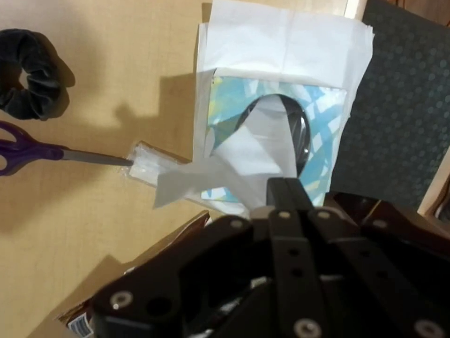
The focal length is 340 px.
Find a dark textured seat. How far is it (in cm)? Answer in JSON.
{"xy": [410, 103], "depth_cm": 71.0}
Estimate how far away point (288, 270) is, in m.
0.091
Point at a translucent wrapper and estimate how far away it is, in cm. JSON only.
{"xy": [154, 165], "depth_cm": 43.3}
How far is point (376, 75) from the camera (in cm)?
68.8
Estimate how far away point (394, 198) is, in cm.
79.9
